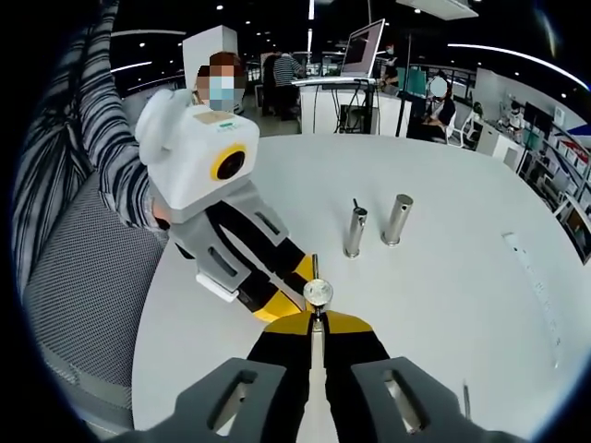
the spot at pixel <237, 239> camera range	0.24 meters
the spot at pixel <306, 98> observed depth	1.71 meters
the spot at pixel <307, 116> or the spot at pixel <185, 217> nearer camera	the spot at pixel <185, 217>
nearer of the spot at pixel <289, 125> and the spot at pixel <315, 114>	the spot at pixel <315, 114>
